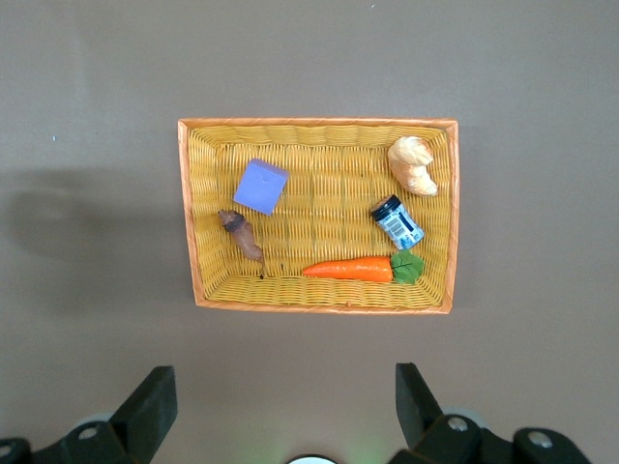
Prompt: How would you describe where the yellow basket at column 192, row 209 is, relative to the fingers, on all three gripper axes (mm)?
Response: 159 mm to the left, 50 mm up and 393 mm forward

